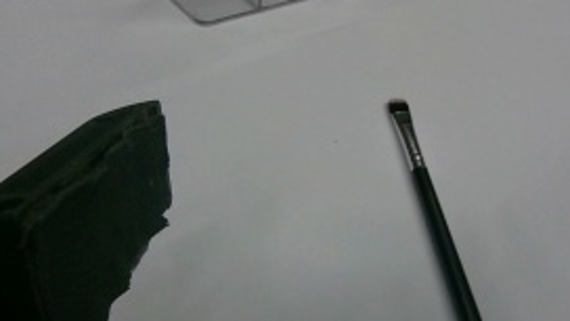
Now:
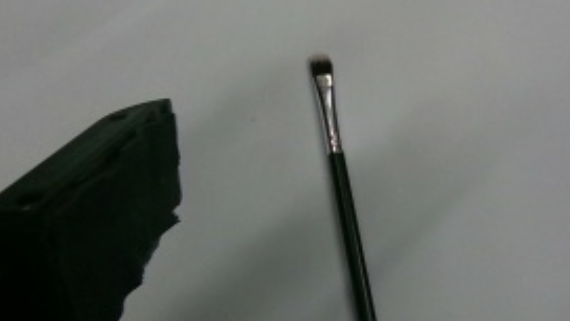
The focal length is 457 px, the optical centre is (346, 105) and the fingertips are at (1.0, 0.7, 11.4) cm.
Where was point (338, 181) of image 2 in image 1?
[425, 190]
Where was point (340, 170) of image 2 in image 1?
[425, 181]
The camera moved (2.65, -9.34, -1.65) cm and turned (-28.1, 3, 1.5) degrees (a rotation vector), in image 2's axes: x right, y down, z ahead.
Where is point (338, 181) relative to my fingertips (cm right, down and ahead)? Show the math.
Same point in image 1: (425, 190)
Lens distortion: small
Without the rotation = (425, 190) rotated by (28.1, -3, -1.5) degrees = (401, -41)
Shift in y = -41 − 181 = -222 px
Pixels from centre = -41 − 105 = -146 px
Depth = (focal length × move down − pixels from centre × move ahead) / shift = (457 × (-9.34) − (-146) × (-1.65)) / (-222) = (-4268.38 − 240.9) / (-222) = -4509.28 / (-222) = 20.3 cm
Right of the camera = (x − centre x) × depth / focal length = (338 − 346) × 20.3 / 457 = -0.4 cm
Down from the camera = (y − centre y) × depth / focal length = (181 − 105) × 20.3 / 457 = 3.4 cm
Offset = (right, down, depth) − fingertips = (-0.4, 3.4, 20.3) − (1.0, 0.7, 11.4) = (-1.4, 2.7, 8.9) cm
Between the fingers? no
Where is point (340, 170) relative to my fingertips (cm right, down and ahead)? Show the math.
Same point in image 1: (425, 181)
Lens distortion: small
Without the rotation = (425, 181) rotated by (28.1, -3, -1.5) degrees = (402, -51)
Shift in y = -51 − 170 = -221 px
Pixels from centre = -51 − 105 = -156 px
Depth = (focal length × move down − pixels from centre × move ahead) / shift = (457 × (-9.34) − (-156) × (-1.65)) / (-221) = (-4268.38 − 257.4) / (-221) = -4525.78 / (-221) = 20.5 cm
Right of the camera = (x − centre x) × depth / focal length = (340 − 346) × 20.5 / 457 = -0.3 cm
Down from the camera = (y − centre y) × depth / focal length = (170 − 105) × 20.5 / 457 = 2.9 cm
Offset = (right, down, depth) − fingertips = (-0.3, 2.9, 20.5) − (1.0, 0.7, 11.4) = (-1.3, 2.2, 9.1) cm
Between the fingers? no
